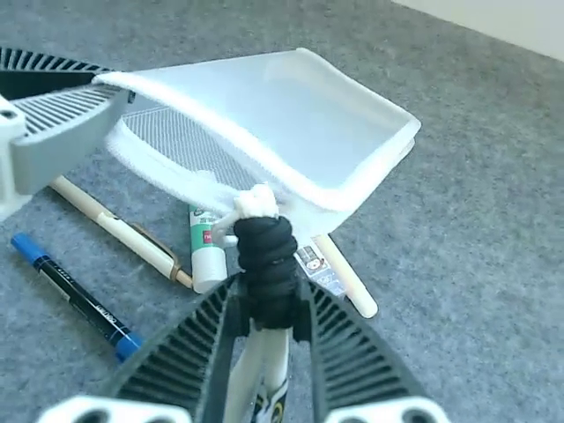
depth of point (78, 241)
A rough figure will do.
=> 25 centimetres
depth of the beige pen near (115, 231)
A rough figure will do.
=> 24 centimetres
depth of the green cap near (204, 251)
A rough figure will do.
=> 23 centimetres
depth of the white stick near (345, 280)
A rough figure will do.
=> 24 centimetres
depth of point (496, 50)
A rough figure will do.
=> 41 centimetres
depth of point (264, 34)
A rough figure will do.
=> 40 centimetres
